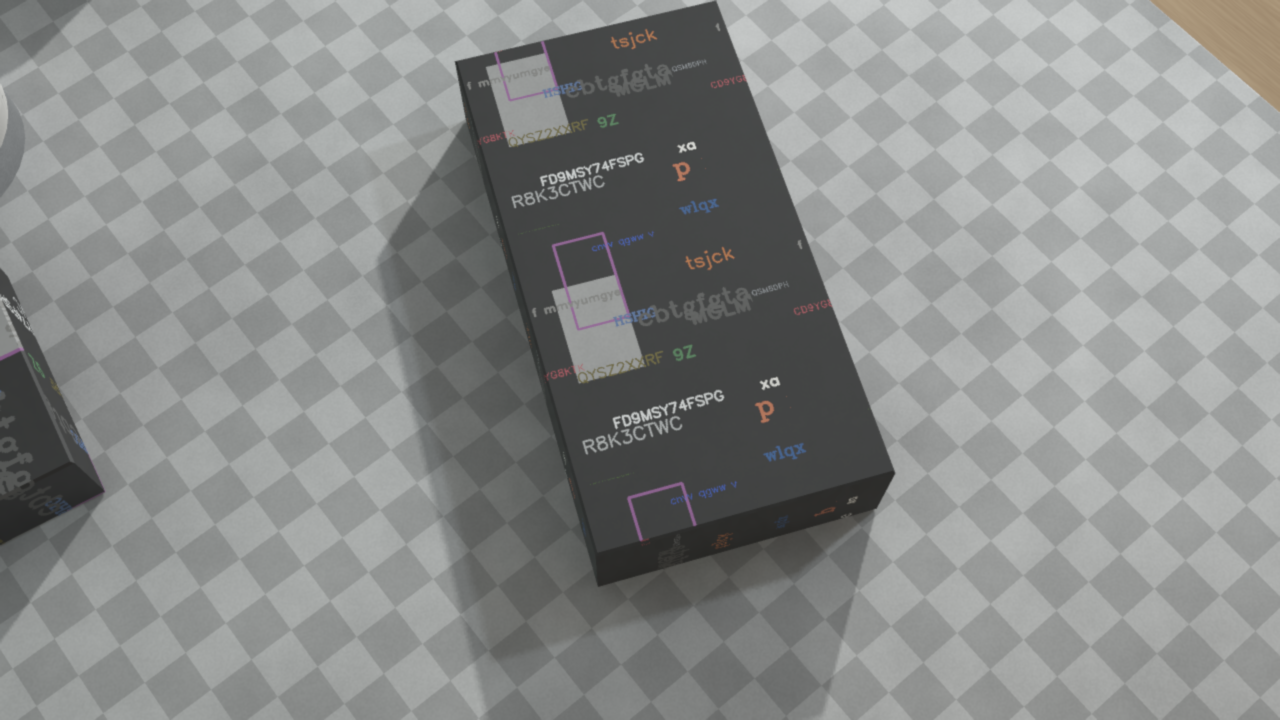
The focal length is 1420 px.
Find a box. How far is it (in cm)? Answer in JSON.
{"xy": [668, 294], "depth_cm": 43.0}
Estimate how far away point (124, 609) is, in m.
0.427
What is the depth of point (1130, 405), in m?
0.455
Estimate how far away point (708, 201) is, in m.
0.443
